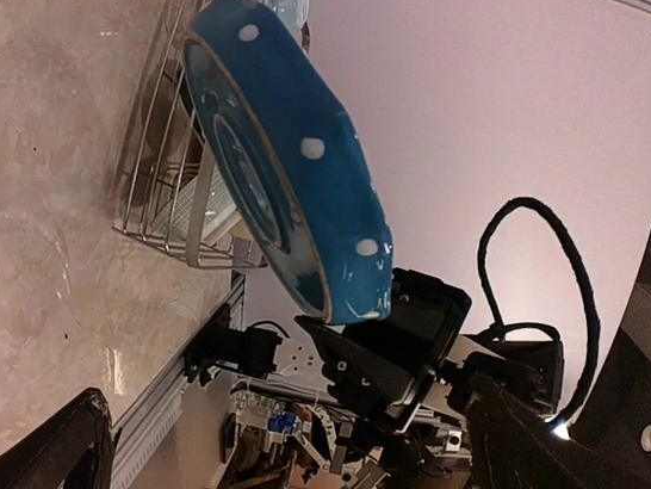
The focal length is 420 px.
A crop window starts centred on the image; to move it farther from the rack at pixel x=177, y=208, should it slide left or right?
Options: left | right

right

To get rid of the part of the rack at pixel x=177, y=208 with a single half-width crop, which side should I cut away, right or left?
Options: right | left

left

